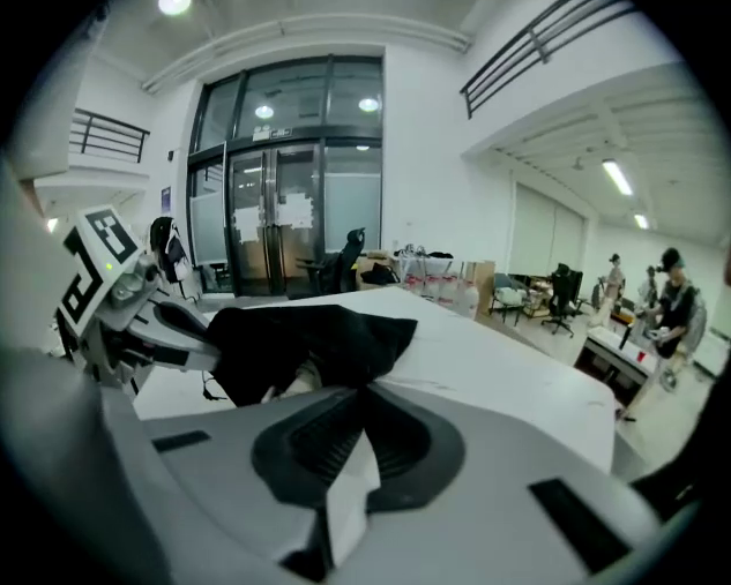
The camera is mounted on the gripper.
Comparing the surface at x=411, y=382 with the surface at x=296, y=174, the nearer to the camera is the surface at x=411, y=382.
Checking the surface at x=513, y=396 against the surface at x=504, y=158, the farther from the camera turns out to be the surface at x=504, y=158.
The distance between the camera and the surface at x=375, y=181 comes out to 247 centimetres.
